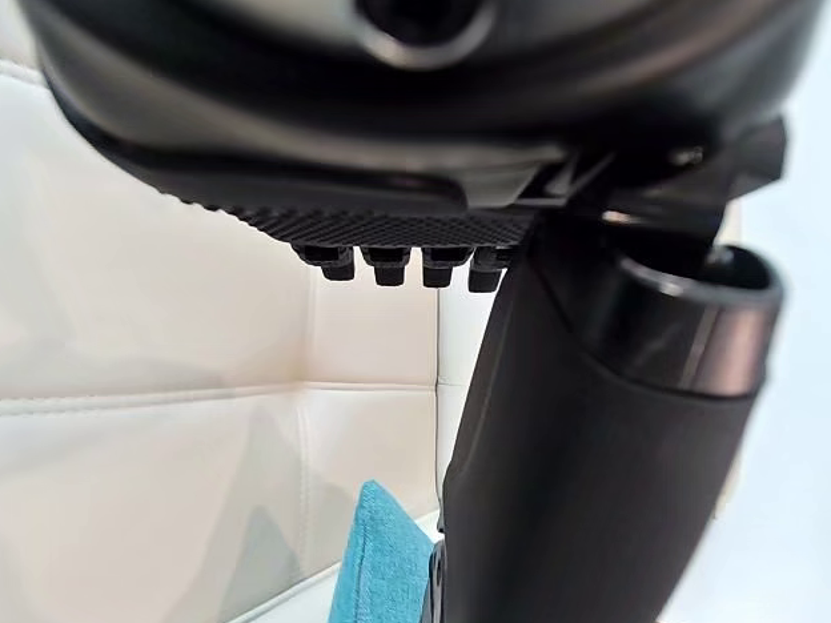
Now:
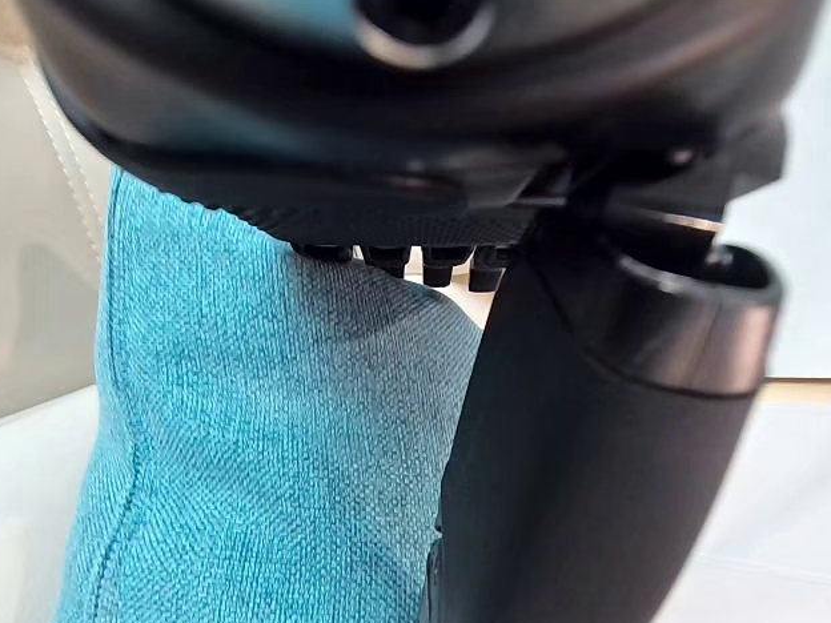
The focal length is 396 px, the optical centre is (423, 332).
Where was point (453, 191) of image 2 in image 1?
on the gripper
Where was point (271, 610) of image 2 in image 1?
out of view
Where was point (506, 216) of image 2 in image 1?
on the gripper
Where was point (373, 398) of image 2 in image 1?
hidden
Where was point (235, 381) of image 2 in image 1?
hidden
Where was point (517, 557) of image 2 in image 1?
on the gripper
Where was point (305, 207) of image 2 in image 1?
on the gripper
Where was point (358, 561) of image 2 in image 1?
out of view
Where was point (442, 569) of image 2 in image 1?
on the gripper
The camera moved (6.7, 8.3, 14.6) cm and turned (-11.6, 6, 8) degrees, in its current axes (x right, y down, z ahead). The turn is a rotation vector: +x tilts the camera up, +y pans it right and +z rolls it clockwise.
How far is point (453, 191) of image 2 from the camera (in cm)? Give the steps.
Match in image 1: it moves with the camera, so can't triangulate
Estimated depth ≈ 5.6 cm
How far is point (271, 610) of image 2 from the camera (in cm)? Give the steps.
Match in image 1: out of view, so can't triangulate
Estimated depth ≈ 9.9 cm
